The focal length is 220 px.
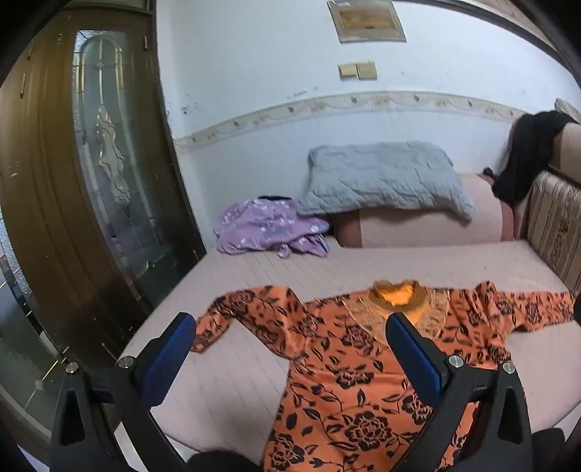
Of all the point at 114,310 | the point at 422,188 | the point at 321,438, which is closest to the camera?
the point at 321,438

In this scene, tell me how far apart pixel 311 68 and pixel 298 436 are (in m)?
1.275

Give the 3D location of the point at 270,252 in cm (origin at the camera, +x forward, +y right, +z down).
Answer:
(85.0, -7.4, 1.2)

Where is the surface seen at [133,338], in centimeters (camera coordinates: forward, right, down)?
(52.1, -48.2, 27.4)

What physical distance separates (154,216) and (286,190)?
2.367 feet

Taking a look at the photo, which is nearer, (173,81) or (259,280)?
(259,280)

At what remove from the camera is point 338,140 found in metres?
0.943

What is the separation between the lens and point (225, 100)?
969 millimetres

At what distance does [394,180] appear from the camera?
2.168ft

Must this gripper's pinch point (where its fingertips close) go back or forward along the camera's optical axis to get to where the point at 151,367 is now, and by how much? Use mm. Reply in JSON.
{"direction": "back", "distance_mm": 68}

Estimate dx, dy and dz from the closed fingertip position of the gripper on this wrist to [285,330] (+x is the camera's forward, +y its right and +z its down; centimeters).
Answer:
(30.6, -0.9, 13.0)

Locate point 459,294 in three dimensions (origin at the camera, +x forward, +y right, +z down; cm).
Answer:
(45.6, 45.0, 11.8)

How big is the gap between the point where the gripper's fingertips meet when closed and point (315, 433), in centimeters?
29.6

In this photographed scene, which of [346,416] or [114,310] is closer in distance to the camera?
[346,416]

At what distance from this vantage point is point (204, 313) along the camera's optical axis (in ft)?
1.961

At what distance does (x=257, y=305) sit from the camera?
0.493 metres

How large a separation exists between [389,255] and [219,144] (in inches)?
40.60

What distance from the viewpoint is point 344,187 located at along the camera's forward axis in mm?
716

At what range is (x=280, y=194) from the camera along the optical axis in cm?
115.3

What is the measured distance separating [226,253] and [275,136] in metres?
0.623

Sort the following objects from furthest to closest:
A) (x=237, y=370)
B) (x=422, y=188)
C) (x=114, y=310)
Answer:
(x=114, y=310) > (x=422, y=188) > (x=237, y=370)

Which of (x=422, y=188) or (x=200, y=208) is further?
(x=200, y=208)

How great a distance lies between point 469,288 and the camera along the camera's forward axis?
474 mm

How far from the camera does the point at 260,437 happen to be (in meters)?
0.275

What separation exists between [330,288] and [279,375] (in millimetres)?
296

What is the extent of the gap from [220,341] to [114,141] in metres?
1.024

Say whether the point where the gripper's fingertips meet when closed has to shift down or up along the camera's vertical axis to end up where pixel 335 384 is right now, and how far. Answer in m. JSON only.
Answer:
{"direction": "down", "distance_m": 0.206}
